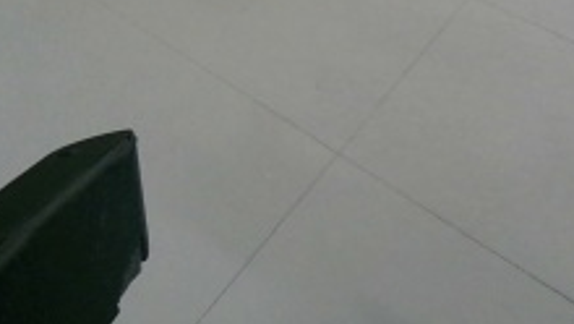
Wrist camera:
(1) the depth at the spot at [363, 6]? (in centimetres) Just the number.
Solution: 23.4
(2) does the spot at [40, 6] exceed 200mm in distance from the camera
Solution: Yes.
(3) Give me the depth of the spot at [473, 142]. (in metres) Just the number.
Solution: 0.196
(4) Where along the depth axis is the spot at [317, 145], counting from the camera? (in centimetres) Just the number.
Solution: 20.6
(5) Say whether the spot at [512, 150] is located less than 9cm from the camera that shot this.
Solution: No.
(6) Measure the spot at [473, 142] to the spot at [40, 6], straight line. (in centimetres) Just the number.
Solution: 19.6
